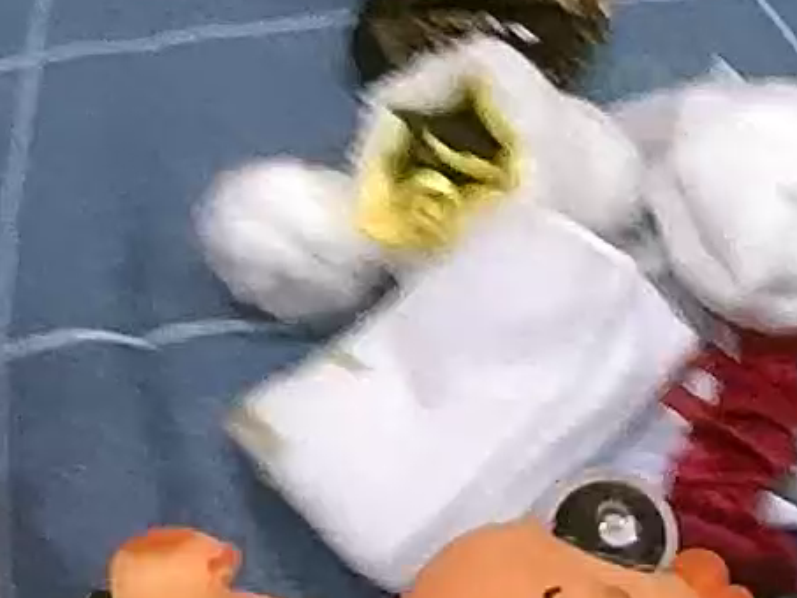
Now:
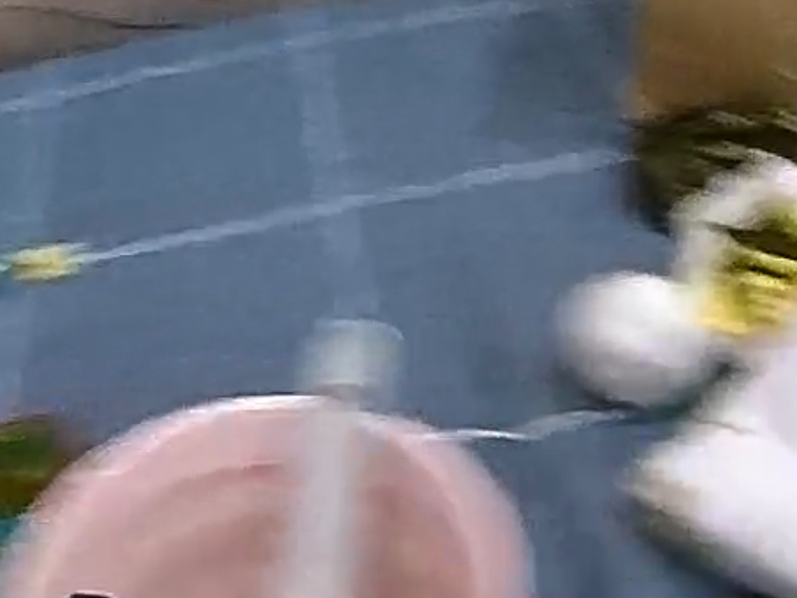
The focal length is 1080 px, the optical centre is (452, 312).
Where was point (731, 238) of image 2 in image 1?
[414, 125]
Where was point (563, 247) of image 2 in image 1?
[251, 121]
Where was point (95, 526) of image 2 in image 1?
out of view
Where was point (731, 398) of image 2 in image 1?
[369, 324]
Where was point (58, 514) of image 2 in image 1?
out of view
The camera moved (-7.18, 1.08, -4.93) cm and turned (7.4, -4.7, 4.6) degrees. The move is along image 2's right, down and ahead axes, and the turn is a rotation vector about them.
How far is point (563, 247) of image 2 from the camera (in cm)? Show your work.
Same point in image 1: (251, 121)
Lens distortion: small
With the camera's turn undone = (251, 121) rotated by (-7.4, 4.7, -4.6) degrees = (335, 276)
Parallax in x = 335 − 563 = -228 px
Pixels from centre = 335 − 452 = -117 px
Depth = (focal length × move right − pixels from centre × move ahead) / parallax = (1080 × (-7.18) − (-117) × (-4.93)) / (-228) = (-7754.4 − 576.81) / (-228) = -8331.21 / (-228) = 36.5 cm
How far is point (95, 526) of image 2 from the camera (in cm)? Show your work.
Same point in image 1: out of view, so can't triangulate
Depth by eye ≈ 21.1 cm
